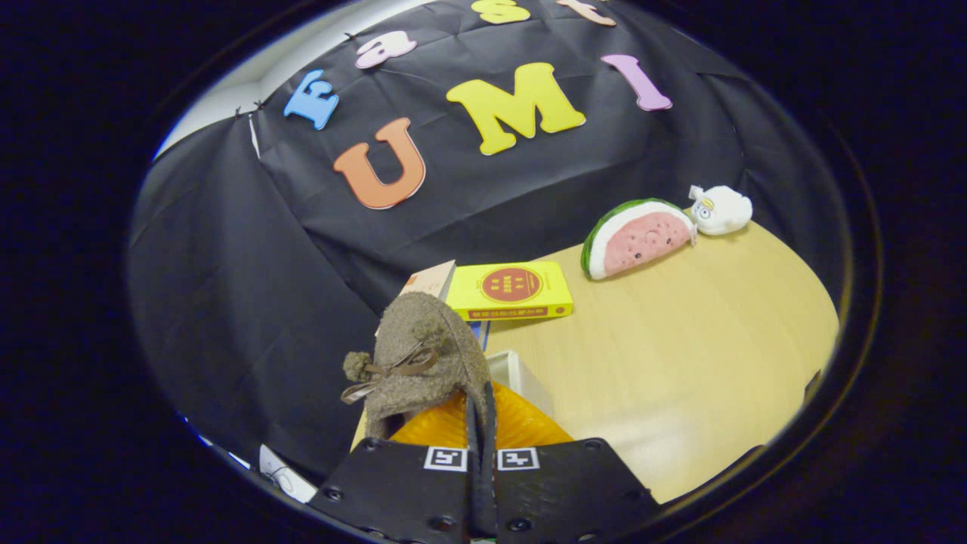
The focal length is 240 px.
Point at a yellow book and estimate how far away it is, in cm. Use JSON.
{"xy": [511, 289], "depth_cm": 52.4}
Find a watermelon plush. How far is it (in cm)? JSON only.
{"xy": [646, 227], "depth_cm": 45.1}
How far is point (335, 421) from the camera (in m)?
0.652
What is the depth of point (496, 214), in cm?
76.6
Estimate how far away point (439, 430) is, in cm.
8.6
